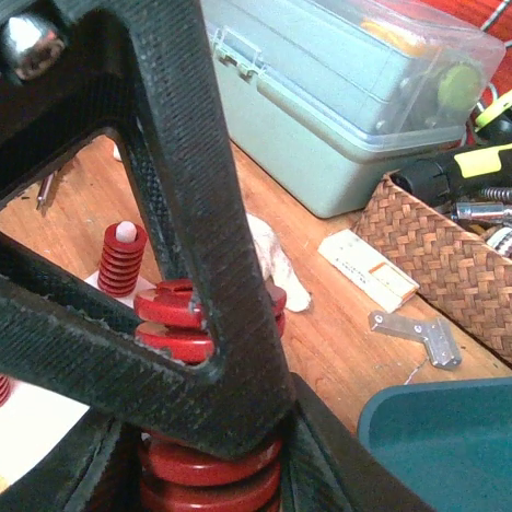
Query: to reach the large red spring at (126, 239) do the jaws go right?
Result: no
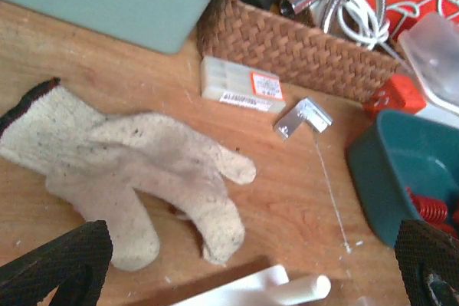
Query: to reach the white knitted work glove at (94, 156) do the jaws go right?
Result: no
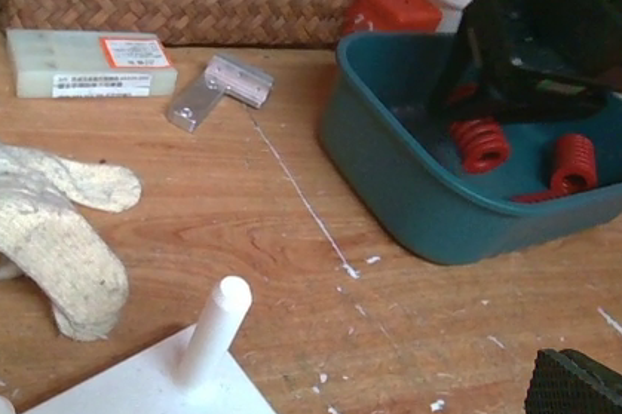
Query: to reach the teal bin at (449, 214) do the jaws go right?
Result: yes
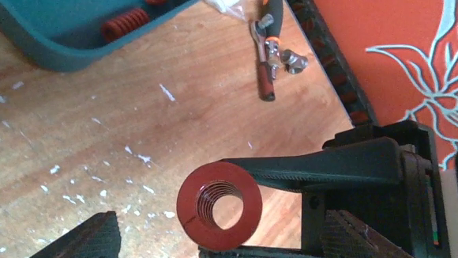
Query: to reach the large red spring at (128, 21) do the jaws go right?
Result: no
